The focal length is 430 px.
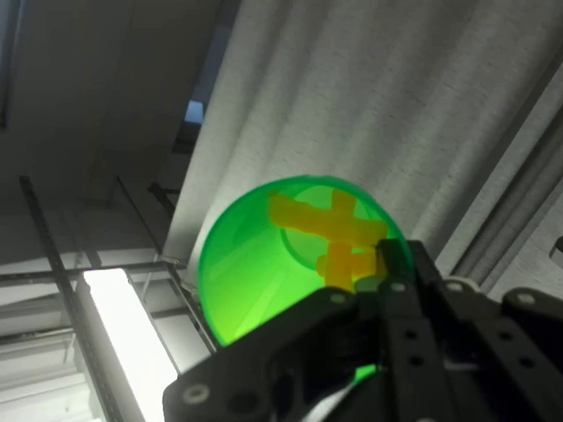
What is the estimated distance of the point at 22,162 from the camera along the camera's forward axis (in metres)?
2.573

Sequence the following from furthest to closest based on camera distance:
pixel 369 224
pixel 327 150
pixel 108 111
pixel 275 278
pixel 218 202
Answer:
1. pixel 108 111
2. pixel 218 202
3. pixel 327 150
4. pixel 275 278
5. pixel 369 224

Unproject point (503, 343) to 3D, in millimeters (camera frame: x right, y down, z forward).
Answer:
(48, 29, 90)

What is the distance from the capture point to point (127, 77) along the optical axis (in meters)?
2.594

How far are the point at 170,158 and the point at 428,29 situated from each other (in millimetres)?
2255

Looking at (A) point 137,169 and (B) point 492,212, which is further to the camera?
(A) point 137,169

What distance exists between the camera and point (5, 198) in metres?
2.632

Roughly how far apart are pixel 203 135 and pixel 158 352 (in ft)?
2.733

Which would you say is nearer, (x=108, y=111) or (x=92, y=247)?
(x=92, y=247)

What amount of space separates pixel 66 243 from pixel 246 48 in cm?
133.2

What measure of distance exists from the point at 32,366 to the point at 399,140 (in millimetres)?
2170

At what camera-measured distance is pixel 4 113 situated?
2.461m

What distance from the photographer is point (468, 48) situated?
40.23 inches

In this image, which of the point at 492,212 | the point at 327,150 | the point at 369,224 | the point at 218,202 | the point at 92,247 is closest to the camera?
the point at 369,224

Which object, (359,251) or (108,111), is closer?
(359,251)

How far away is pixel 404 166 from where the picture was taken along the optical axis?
1161mm

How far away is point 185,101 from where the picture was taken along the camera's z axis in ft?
9.428

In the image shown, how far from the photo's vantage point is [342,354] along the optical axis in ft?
0.400

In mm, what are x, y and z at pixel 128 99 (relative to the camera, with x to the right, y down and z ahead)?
(-908, -670, 2672)

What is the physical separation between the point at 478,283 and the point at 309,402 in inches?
40.02

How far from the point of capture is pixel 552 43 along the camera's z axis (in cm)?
89.7

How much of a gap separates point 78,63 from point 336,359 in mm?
2692

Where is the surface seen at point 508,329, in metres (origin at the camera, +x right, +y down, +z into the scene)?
(0.052, 0.027, 0.095)
